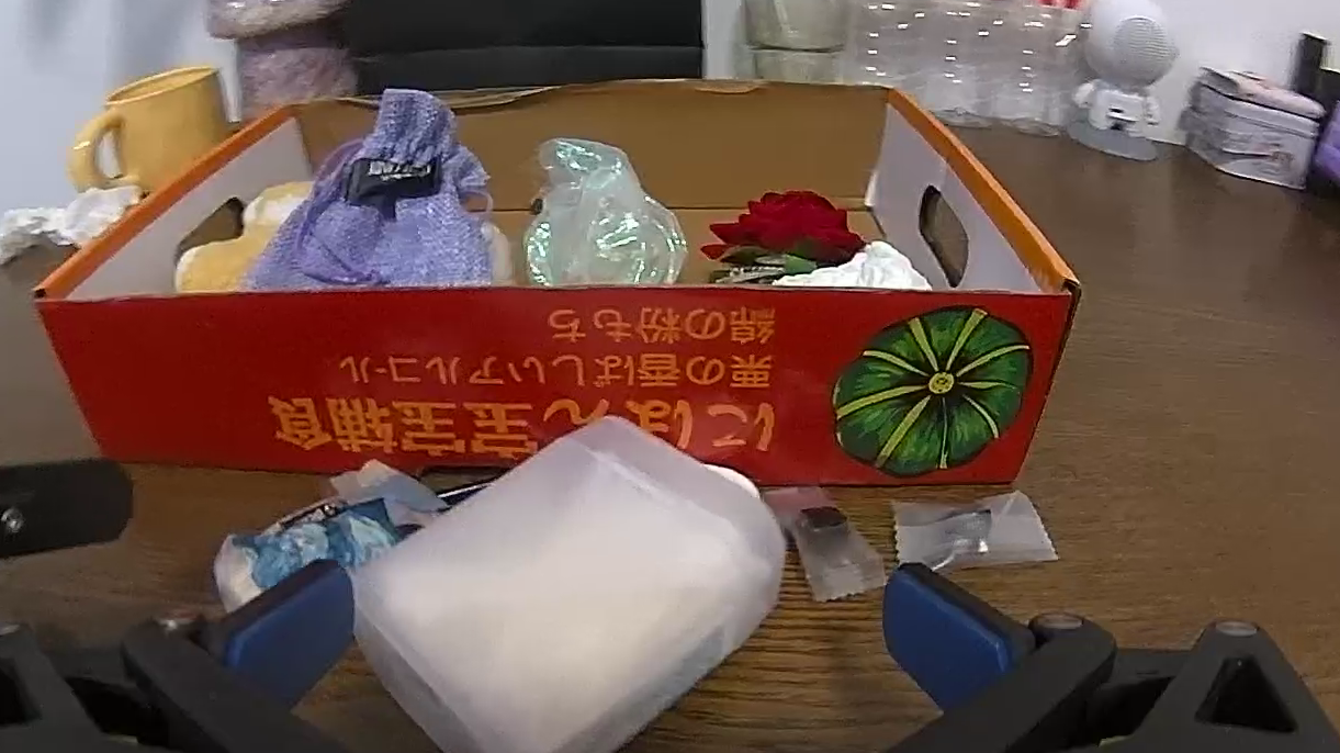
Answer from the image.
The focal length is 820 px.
More than 0.053 m wide: is that true of the translucent white case?
[1] No
[2] Yes
-> 2
At what distance from the camera does the red cardboard box appear?
[1] 0.49 m
[2] 0.23 m
-> 2
How far does the purple knit pouch lie from the point of view of this shot?
[1] 0.06 m
[2] 0.29 m
[3] 0.03 m
[4] 0.14 m
-> 2
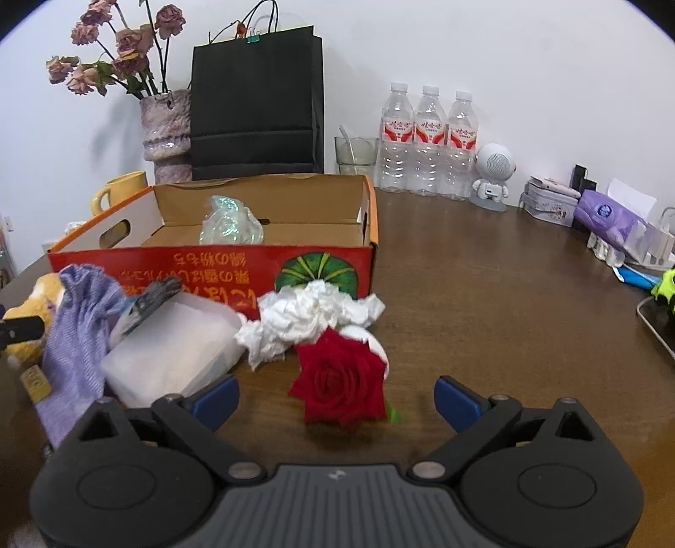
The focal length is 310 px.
More than 0.03 m wide: is that true of the red rose?
[1] Yes
[2] No
-> 1
At what distance from the camera does the white soft pack appear?
[1] 0.17 m
[2] 0.11 m
[3] 0.04 m
[4] 0.07 m
-> 1
How far does the red rose lie from the point of view of this shot?
[1] 0.16 m
[2] 0.07 m
[3] 0.10 m
-> 1
